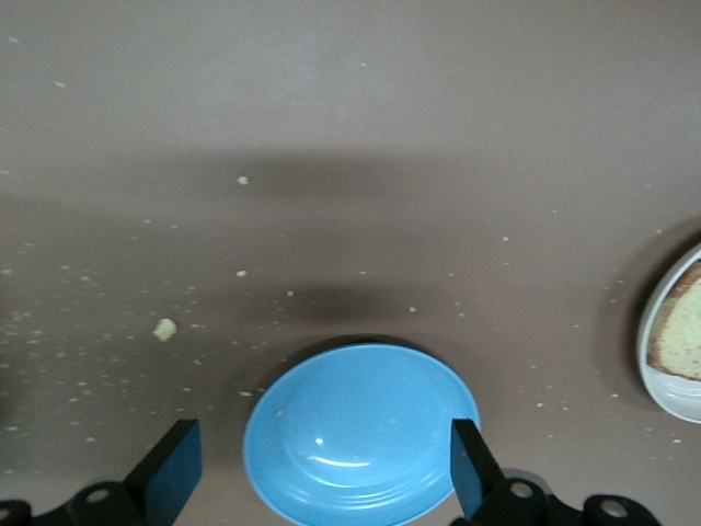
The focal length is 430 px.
**Question:** Is the blue plate at column 357, row 432 leftward or rightward of the gripper?
**Answer:** Right

**Question:** To aim at the blue plate at column 357, row 432, must I shift up or down in what my camera sees?
**Answer:** Down

**Question:** What forward advance puts the fingertips level with the blue plate at column 357, row 432?
**Answer:** 200 millimeters

